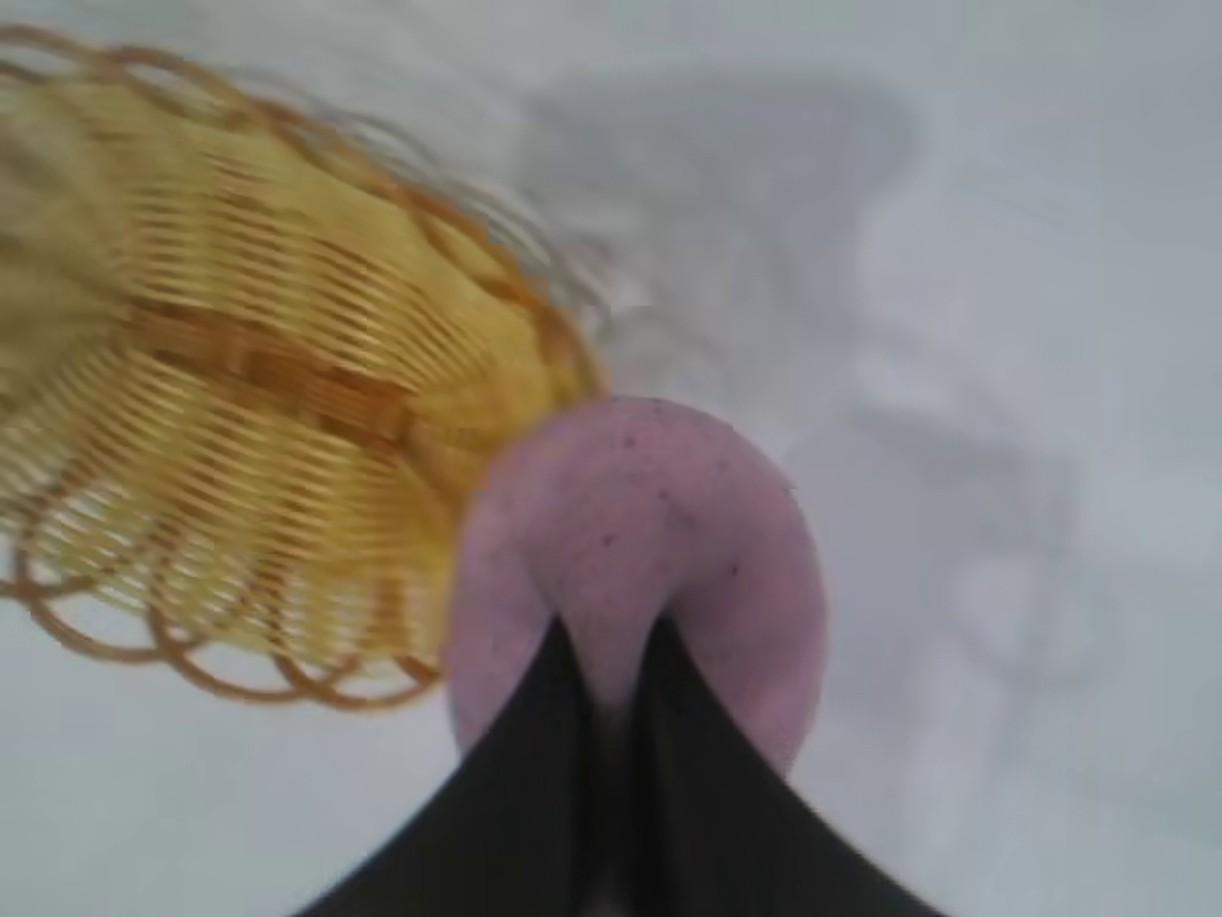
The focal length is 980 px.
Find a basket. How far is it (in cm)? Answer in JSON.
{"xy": [273, 352], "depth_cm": 23.0}
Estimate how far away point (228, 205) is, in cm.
22.9
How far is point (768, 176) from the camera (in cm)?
24.3
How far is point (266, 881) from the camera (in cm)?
28.8
